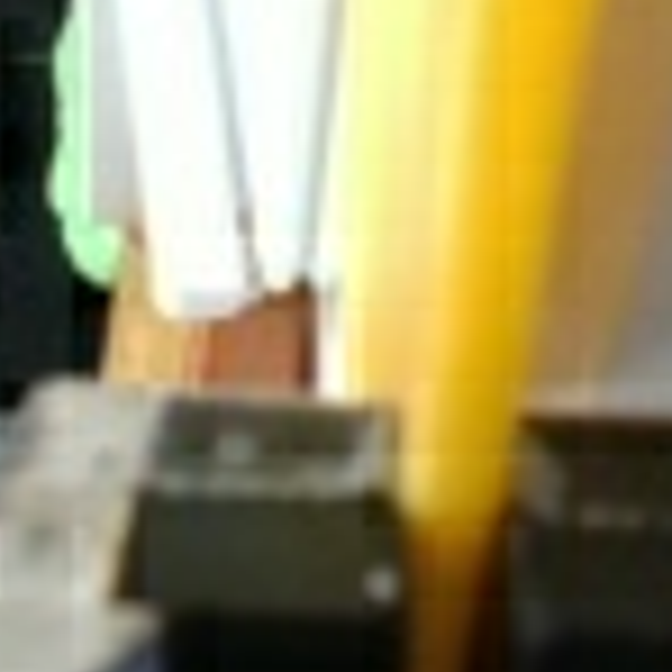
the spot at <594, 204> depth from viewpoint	0.074 m
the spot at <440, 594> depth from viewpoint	0.062 m
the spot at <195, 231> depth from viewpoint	0.149 m
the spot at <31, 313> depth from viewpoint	0.732 m
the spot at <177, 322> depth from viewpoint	0.172 m
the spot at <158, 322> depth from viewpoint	0.185 m
